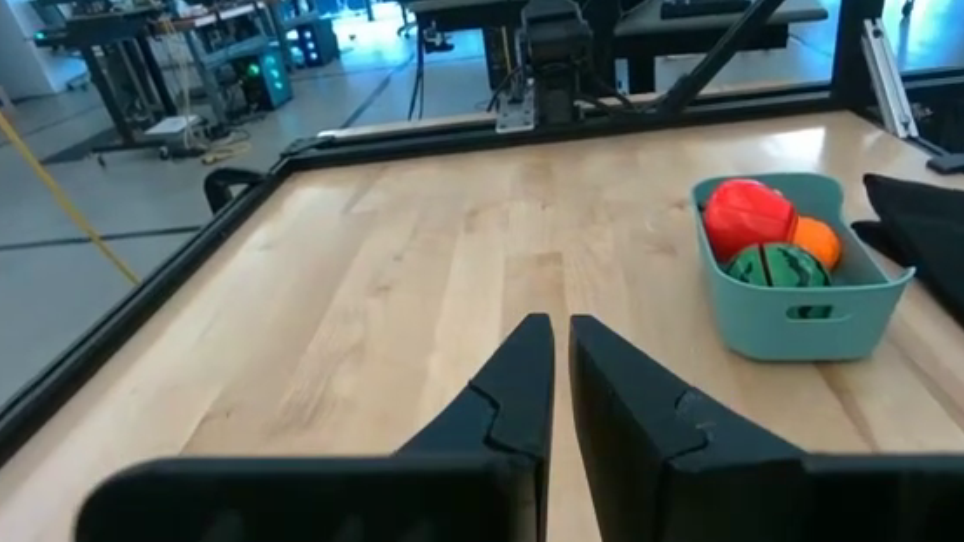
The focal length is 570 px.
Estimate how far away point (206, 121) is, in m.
3.883
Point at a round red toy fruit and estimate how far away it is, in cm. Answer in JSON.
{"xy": [748, 211], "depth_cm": 35.4}
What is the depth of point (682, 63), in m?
1.051
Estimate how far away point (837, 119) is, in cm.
65.7
